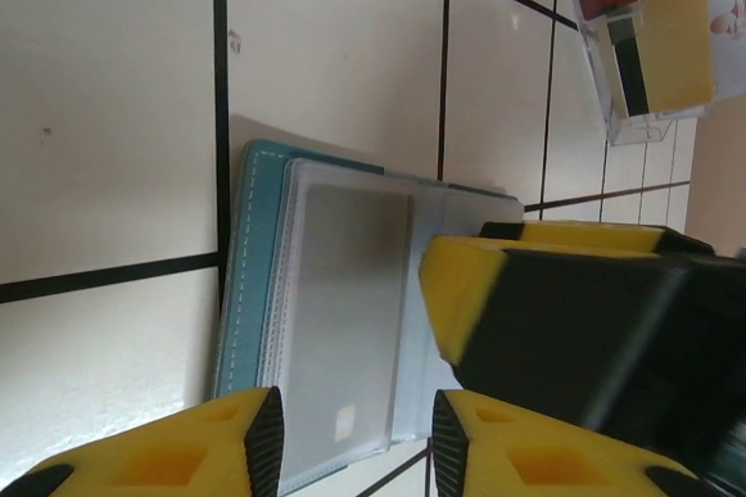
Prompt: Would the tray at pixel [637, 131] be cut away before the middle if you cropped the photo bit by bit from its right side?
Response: yes

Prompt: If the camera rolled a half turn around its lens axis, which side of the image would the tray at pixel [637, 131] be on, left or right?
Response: left

